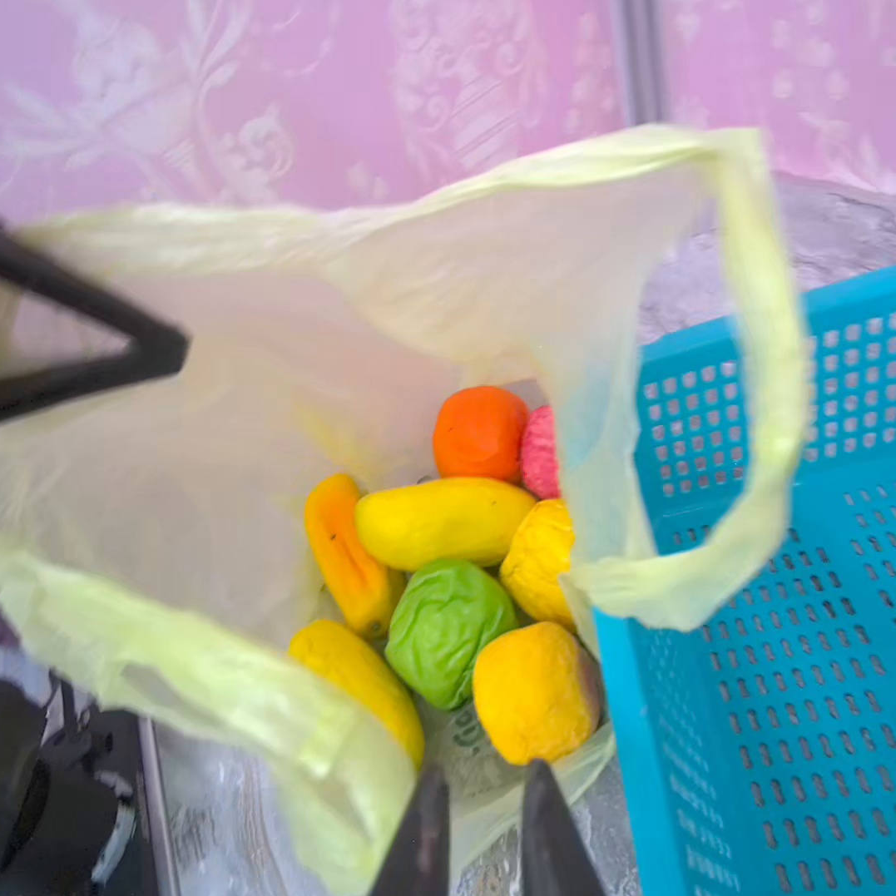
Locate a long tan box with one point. Not visible.
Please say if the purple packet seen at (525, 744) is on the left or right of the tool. Not found.
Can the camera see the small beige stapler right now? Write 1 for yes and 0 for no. 0
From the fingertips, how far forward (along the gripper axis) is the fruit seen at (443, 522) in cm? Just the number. 23.9
